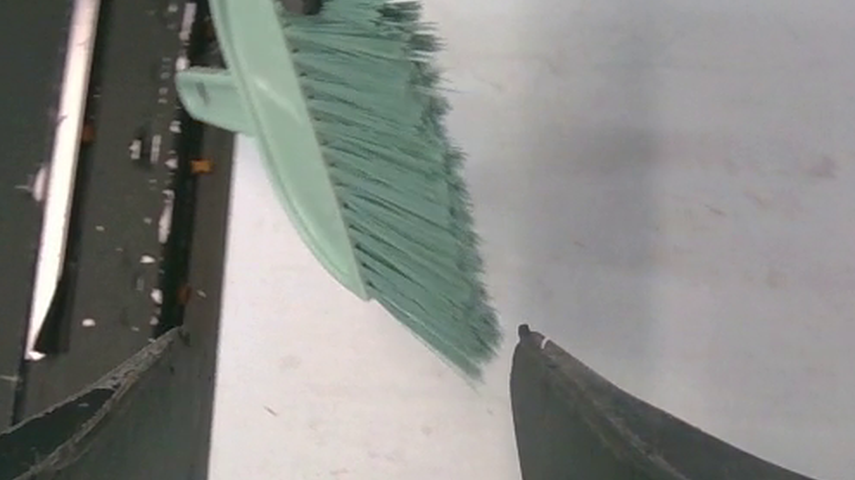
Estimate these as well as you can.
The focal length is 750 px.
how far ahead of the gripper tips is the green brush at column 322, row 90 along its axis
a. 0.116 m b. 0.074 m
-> b
